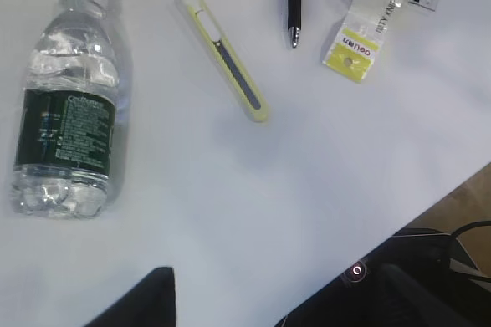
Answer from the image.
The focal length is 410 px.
Prompt: How far from the camera would you say the bottle is?
Response: approx. 27.7 centimetres

Prompt: Which way in the onboard image, up or down, gets the tool pointing at the bottle?
Response: up

Prompt: The bottle: left or right of the hand?
Response: left

